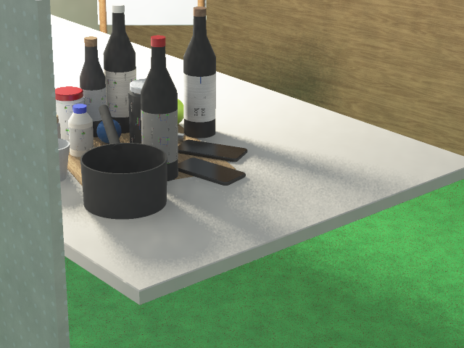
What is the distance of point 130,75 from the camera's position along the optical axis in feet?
7.606

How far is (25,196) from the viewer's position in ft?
4.994

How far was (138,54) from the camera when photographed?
3.026 metres

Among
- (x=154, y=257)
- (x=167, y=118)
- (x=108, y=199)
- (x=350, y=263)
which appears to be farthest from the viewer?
(x=350, y=263)

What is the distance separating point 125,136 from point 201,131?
18.0 centimetres

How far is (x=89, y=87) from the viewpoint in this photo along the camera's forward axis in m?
2.287

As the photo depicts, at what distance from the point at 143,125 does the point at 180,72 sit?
32.14 inches

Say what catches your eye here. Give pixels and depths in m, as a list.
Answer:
- phone [210,171]: 2.122 m

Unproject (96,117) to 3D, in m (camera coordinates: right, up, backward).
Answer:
(-0.316, 0.132, -2.315)

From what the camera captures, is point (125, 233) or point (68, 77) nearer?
point (125, 233)

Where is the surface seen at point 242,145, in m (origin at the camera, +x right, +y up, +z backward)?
(0.024, 0.066, -2.299)

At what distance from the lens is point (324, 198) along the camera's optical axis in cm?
201.9

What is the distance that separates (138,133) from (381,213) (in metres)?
1.896

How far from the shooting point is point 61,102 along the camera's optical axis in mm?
2242

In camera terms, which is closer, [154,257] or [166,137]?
[154,257]

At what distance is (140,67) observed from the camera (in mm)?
2886

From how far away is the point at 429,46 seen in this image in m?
4.329

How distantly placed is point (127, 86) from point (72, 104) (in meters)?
0.148
